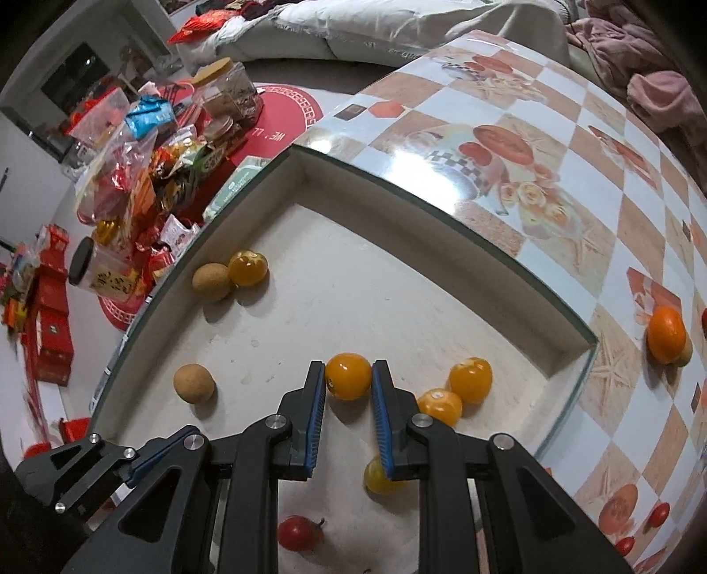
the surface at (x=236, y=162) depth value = 0.50 m
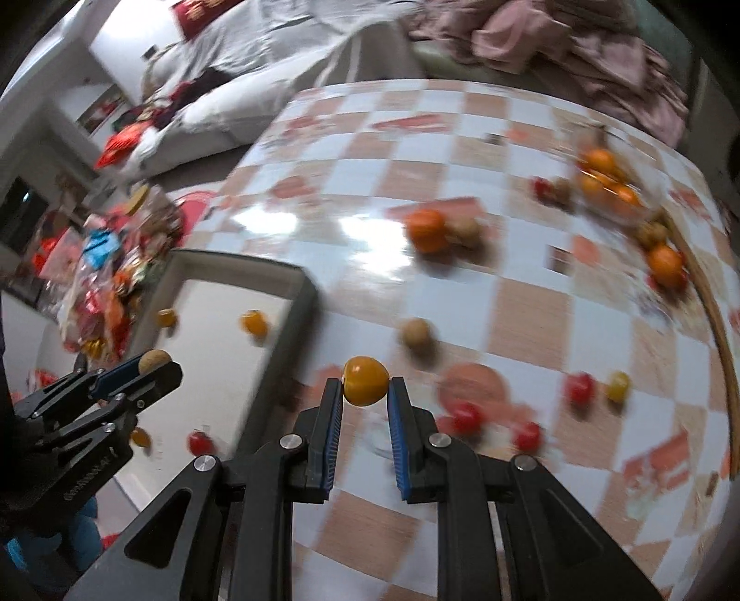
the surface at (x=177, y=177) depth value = 1.63 m
